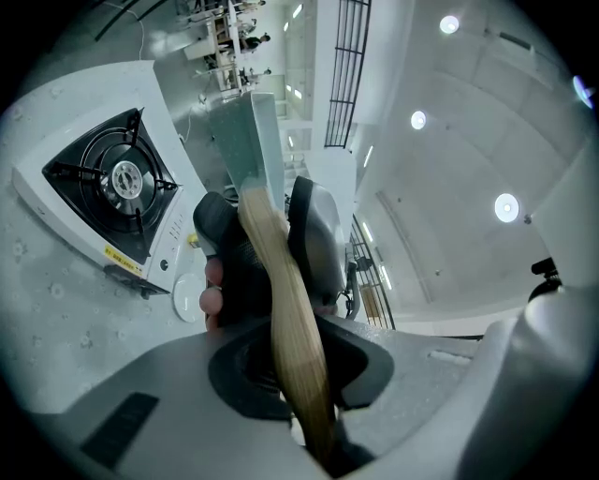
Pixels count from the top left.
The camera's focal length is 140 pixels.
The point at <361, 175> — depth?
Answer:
5581 mm
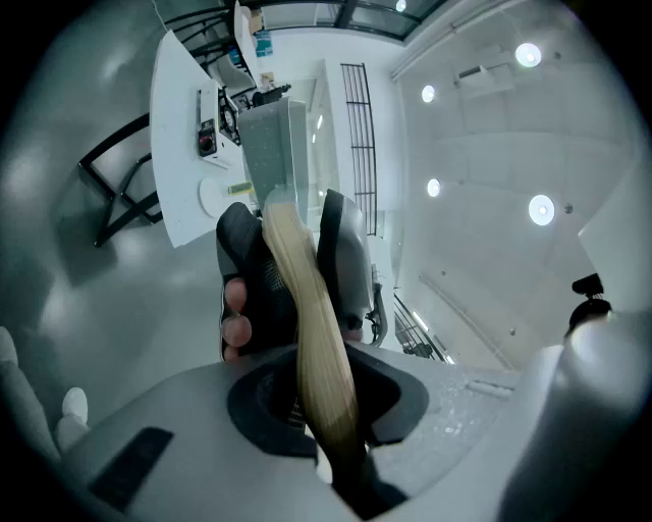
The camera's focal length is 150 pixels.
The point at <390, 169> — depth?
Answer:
4585 mm
